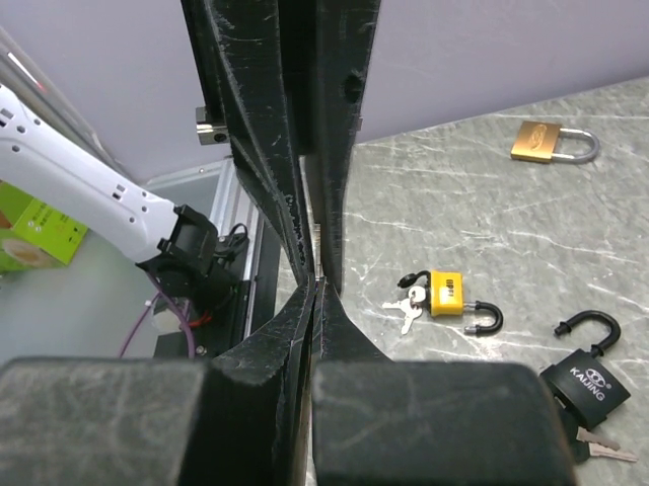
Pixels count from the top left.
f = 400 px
In this image, pixel (420, 59) is behind pixel (196, 229) by roughly 0.122 m.
Pixel (438, 201) appears at a camera distance of 0.545 m.
In the depth comparison of pixel (577, 465) and pixel (586, 247), the closer one is pixel (577, 465).
From pixel (622, 129) to pixel (196, 229) it is 0.566 m.
The camera's distance to pixel (622, 129) comes out to 0.527 m.
